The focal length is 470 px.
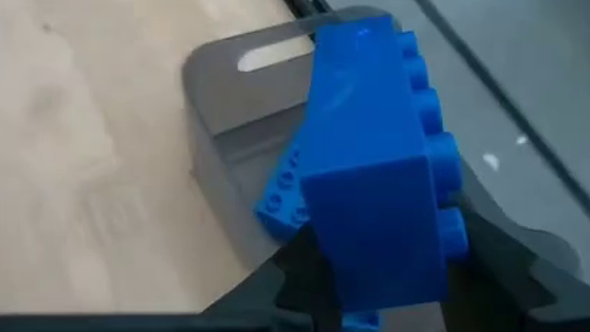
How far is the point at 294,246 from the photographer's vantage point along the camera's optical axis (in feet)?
0.27

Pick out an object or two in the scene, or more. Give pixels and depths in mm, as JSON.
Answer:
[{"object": "blue block", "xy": [368, 172], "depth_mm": 69}]

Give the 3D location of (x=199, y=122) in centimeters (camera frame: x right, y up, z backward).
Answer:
(-4.3, 2.0, -21.8)

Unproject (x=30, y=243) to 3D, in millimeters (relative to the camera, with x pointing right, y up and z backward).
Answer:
(-130, -38, -245)

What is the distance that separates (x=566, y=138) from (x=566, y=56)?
1.427ft

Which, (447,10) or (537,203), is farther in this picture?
(447,10)

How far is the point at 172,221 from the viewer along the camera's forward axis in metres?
0.27

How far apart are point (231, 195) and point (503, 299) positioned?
0.17m

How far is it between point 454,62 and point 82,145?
1.54m

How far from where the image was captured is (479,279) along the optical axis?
0.230 ft

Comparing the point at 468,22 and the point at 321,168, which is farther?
the point at 468,22

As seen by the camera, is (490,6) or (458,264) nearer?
(458,264)

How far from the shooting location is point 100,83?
0.29 metres

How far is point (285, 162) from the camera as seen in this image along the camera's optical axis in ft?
0.90

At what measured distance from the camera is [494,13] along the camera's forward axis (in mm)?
1789

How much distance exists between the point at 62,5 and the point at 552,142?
5.212 ft

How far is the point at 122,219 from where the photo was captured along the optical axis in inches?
10.24

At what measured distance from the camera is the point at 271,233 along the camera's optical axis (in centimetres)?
26.2
